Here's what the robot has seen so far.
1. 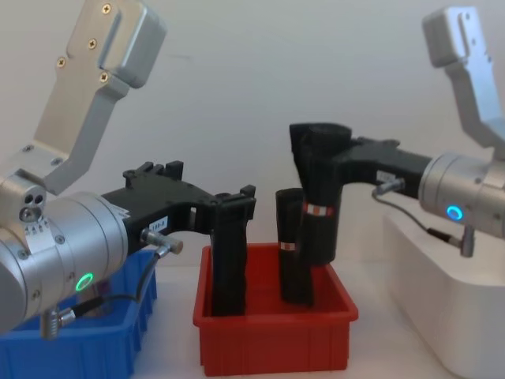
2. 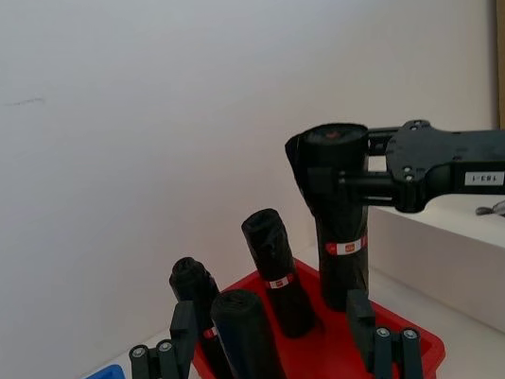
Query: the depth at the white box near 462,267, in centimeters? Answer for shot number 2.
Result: Roughly 37.5 centimeters.
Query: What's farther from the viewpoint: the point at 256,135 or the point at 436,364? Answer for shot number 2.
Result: The point at 256,135.
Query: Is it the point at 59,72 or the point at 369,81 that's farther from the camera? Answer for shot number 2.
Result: The point at 369,81, by depth.
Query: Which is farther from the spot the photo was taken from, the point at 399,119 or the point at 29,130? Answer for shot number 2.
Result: The point at 399,119 is the more distant one.
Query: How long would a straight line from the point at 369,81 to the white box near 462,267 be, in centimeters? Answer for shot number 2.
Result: Estimated: 37.5 centimeters.
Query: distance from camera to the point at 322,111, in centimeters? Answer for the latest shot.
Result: That's 60.4 centimeters.
